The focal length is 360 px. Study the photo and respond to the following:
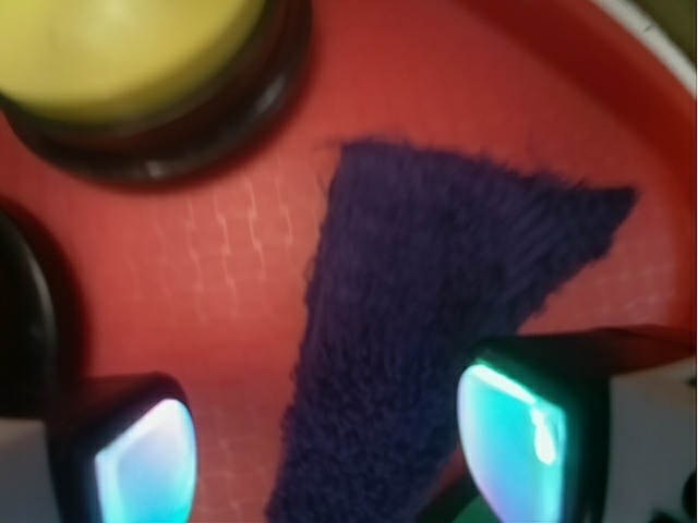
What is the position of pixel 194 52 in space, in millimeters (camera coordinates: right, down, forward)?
(-27, -42, 67)

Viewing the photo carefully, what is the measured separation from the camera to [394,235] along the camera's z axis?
9.0 centimetres

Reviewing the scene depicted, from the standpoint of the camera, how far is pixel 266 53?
8.1cm

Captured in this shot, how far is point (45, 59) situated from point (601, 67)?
0.453 ft

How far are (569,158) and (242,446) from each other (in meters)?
0.12

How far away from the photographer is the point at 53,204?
93 millimetres

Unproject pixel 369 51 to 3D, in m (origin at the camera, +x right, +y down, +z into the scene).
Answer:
(0.011, -0.060, 0.098)

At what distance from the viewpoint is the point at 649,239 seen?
99 mm

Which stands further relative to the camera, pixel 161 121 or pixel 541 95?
pixel 541 95

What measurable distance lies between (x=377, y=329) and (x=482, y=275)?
0.098ft

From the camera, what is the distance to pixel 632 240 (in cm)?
9.9

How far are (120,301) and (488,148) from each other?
108mm

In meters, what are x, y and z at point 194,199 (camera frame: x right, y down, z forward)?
(-0.036, -0.018, 0.095)

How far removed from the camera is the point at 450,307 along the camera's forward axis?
0.294 feet

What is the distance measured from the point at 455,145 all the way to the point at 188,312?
0.278 ft

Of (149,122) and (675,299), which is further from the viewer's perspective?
(675,299)

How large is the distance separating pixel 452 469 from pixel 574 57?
4.73 inches

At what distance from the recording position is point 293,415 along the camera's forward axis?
90 mm

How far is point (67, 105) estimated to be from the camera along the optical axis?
67 mm

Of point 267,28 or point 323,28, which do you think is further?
point 323,28

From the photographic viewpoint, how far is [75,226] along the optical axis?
3.68 inches
